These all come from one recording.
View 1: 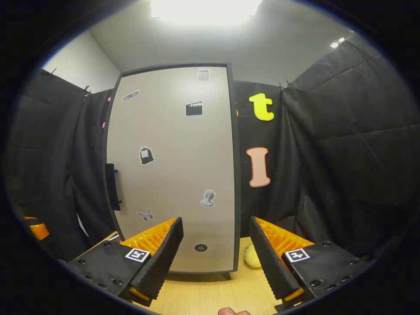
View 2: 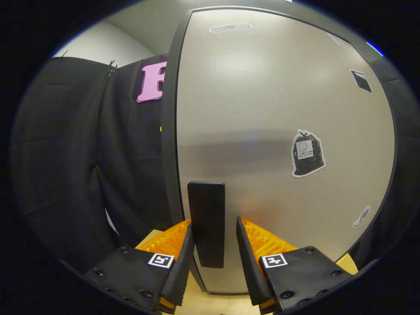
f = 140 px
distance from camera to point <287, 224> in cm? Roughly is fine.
13 centimeters from the camera.

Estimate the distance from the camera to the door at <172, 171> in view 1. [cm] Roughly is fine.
About 34 centimeters from the camera.

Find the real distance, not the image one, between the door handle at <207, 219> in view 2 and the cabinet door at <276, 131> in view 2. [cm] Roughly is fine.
Around 11 centimeters.

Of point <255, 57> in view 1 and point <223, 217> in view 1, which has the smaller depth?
Pretty sure it's point <223, 217> in view 1.

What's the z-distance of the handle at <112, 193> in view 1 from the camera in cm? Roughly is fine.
Maybe 30 centimeters.

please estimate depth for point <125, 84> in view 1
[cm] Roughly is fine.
Roughly 34 centimeters.

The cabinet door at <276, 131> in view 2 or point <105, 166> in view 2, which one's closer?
The cabinet door at <276, 131> in view 2.

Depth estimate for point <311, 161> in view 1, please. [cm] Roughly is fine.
About 75 centimeters from the camera.

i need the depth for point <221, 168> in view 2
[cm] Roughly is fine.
Depth: 13 centimeters.

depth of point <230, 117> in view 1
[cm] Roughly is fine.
Maybe 35 centimeters.

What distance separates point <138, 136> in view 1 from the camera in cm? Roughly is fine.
34 centimeters, roughly.

